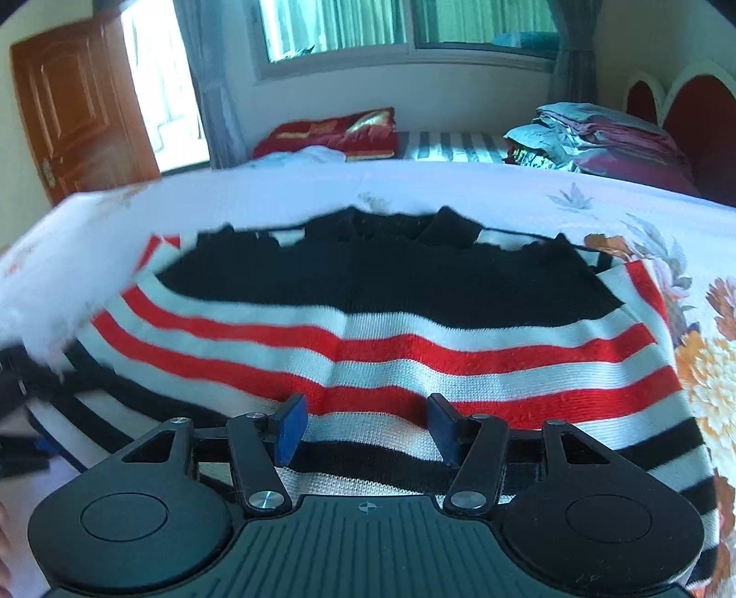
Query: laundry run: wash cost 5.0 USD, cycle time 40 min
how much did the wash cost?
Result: 5.0 USD
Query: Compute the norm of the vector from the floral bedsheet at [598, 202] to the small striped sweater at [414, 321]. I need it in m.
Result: 0.324 metres
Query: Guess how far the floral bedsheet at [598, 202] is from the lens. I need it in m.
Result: 0.332 metres
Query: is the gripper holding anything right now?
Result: No, its fingers are apart with nothing gripped between them.
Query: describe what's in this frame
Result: A folded striped knit garment in black, red and white lies on a floral sheet in front of a black gripper, with a window and a wooden door behind.
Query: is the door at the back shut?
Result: No, it's open.
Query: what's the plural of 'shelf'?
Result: shelves
